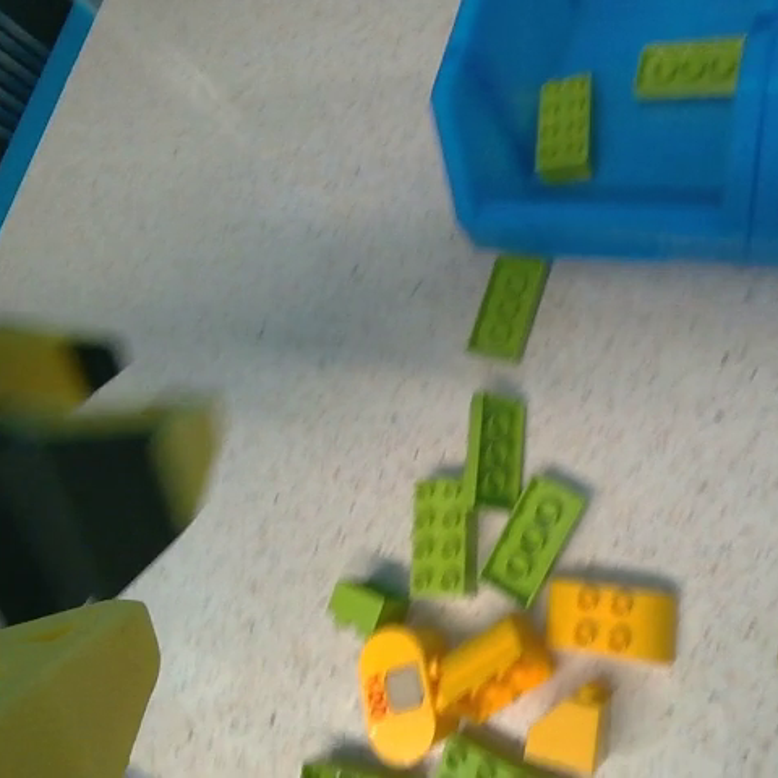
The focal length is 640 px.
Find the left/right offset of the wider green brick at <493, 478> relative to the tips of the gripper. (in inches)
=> Right 0.7 inches.
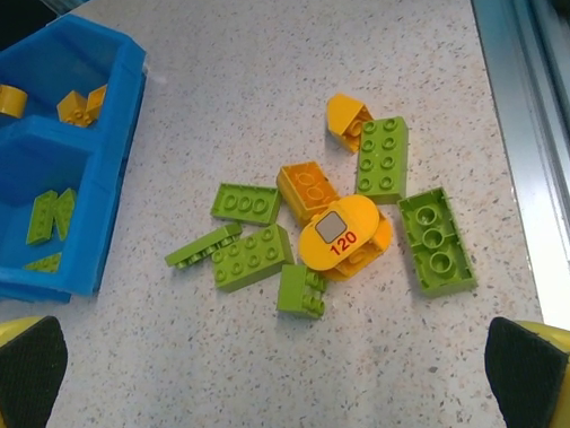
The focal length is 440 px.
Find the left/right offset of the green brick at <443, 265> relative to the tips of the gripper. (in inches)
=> Right 4.2 inches.
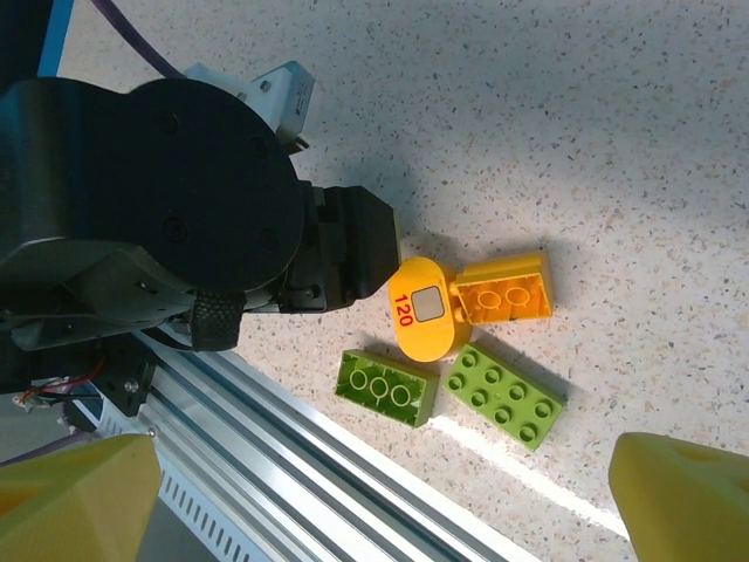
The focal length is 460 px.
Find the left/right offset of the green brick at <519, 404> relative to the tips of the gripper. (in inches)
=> Right 3.1 inches.
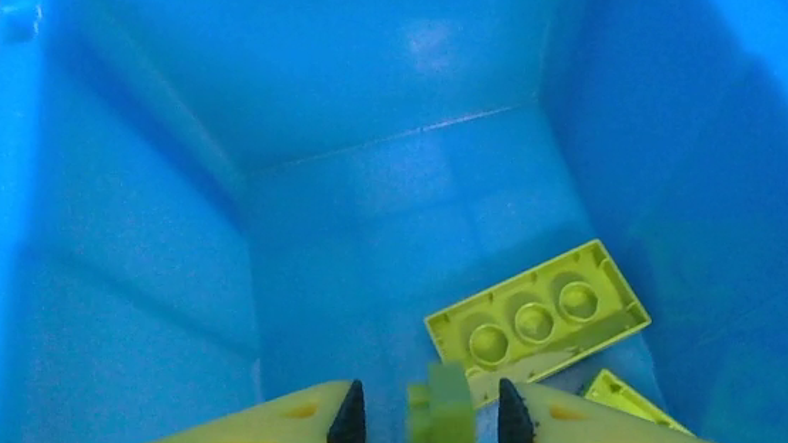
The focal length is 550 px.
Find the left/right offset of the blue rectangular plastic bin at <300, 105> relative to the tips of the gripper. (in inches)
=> Left 1.8 inches.
